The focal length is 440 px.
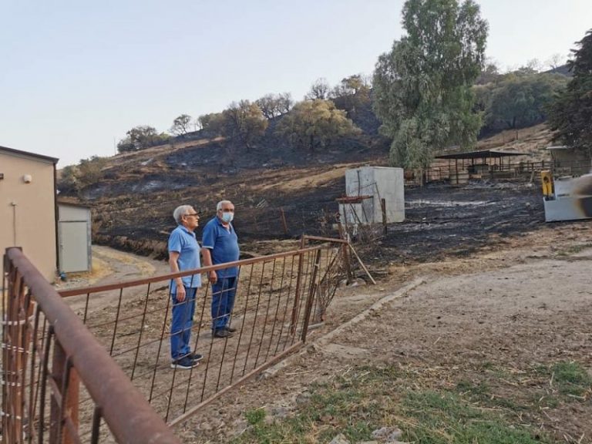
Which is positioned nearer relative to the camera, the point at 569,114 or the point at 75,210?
the point at 75,210

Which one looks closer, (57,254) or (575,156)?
(57,254)

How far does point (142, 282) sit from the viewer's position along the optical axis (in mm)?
2541

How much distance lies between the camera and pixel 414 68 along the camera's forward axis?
3067cm

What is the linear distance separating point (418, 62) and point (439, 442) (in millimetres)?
31711

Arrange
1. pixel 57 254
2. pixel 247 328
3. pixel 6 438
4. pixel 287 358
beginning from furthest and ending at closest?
1. pixel 57 254
2. pixel 247 328
3. pixel 287 358
4. pixel 6 438

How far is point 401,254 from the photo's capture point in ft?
37.2

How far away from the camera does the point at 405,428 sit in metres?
2.53

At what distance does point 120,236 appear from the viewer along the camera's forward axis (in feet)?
77.6

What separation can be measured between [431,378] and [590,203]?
39.5ft

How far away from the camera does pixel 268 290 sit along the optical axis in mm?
8914

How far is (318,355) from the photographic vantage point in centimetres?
401

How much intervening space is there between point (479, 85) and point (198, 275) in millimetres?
65441

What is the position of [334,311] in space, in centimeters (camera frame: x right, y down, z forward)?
(54, 126, 614)

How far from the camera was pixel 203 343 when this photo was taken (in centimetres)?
495

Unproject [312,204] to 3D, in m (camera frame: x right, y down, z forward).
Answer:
(0.97, -1.02, 25.75)

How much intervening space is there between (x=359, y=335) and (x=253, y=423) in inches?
81.5

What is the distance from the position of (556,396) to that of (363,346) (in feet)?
5.61

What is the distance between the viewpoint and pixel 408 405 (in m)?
2.81

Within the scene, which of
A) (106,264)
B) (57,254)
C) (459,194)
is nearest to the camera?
(57,254)

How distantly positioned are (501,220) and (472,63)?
19829 millimetres

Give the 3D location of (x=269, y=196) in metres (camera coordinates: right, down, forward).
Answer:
(-1.95, -1.84, 32.16)

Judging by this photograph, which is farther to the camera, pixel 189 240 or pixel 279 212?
pixel 279 212
